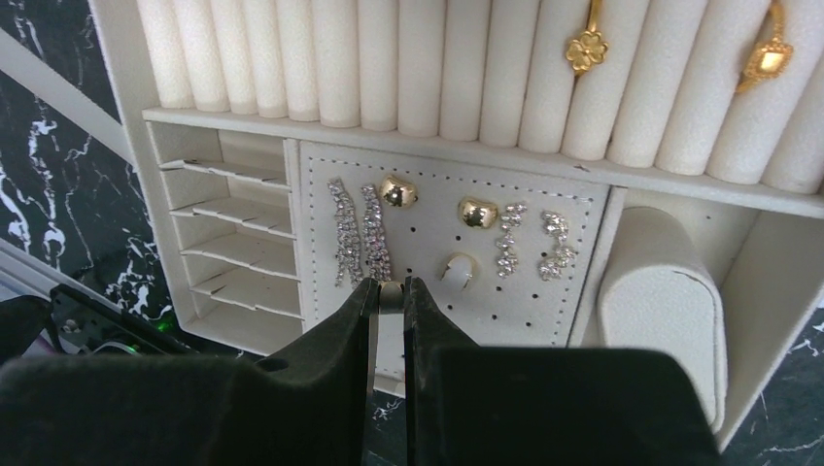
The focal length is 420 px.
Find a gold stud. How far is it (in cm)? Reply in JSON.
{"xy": [476, 211], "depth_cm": 13.5}
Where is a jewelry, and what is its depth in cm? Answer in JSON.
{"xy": [768, 62], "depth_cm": 9.9}
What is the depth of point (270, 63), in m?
0.144
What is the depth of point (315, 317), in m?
0.176
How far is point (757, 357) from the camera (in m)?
0.122
